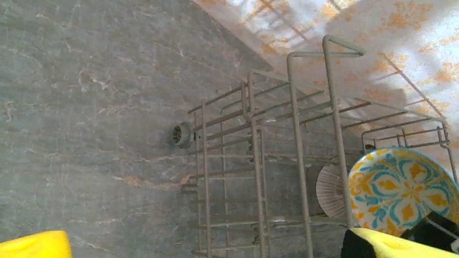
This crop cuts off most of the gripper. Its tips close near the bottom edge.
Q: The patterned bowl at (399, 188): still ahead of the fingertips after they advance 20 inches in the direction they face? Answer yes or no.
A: no
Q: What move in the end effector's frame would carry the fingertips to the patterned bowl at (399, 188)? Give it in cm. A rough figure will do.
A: 25 right, 17 down, 26 forward
